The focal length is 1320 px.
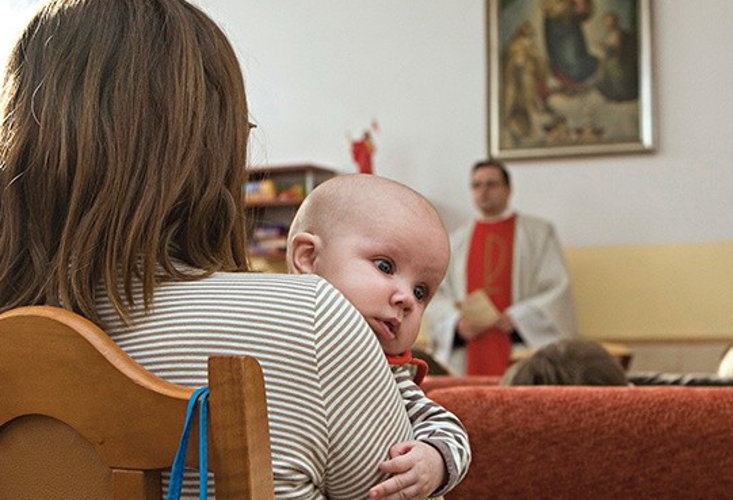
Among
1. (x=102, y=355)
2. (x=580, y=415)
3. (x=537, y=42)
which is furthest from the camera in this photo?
(x=537, y=42)

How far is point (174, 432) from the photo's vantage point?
115 centimetres

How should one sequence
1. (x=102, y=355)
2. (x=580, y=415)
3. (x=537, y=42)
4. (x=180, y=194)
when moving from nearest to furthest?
1. (x=102, y=355)
2. (x=180, y=194)
3. (x=580, y=415)
4. (x=537, y=42)

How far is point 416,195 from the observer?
174cm

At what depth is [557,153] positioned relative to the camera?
27.1ft

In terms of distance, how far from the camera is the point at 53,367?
122cm

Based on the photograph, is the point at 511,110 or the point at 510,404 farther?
the point at 511,110

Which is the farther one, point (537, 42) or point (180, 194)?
point (537, 42)

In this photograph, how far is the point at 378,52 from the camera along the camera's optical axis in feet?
28.9

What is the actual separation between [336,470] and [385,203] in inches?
18.1

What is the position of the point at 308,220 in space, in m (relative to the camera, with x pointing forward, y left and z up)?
(1.74, 0.08, 0.04)

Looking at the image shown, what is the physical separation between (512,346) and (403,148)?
5.40 ft

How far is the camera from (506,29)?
8419 mm

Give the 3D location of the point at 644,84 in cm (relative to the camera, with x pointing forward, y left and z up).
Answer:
(805, -169, 101)

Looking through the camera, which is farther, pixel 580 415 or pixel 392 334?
pixel 580 415

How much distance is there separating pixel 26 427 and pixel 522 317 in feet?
21.4

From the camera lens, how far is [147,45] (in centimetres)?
145

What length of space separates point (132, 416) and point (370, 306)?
49 cm

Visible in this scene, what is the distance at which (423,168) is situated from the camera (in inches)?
337

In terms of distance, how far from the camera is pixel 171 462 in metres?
1.16

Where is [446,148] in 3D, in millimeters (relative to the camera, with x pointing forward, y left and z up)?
(8534, -517, 657)

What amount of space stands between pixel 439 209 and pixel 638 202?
4.16 feet

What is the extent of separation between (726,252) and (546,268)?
1087mm
